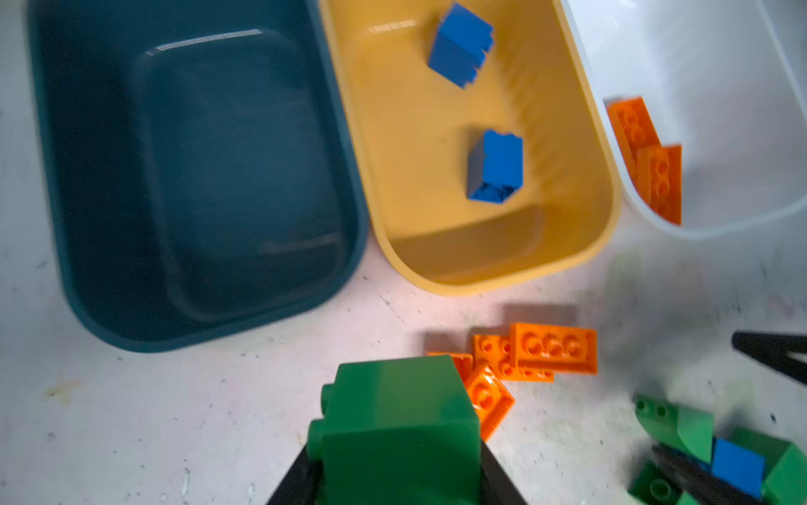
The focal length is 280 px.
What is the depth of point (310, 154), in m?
0.231
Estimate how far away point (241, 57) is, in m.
0.236
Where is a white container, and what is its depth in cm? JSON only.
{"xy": [713, 58], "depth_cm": 23.7}
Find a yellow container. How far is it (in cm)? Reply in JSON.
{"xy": [460, 246], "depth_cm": 23.4}
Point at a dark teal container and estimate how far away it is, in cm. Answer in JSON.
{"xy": [208, 211], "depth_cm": 21.9}
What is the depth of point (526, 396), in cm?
22.8
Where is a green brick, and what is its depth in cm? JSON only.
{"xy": [396, 442], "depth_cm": 6.7}
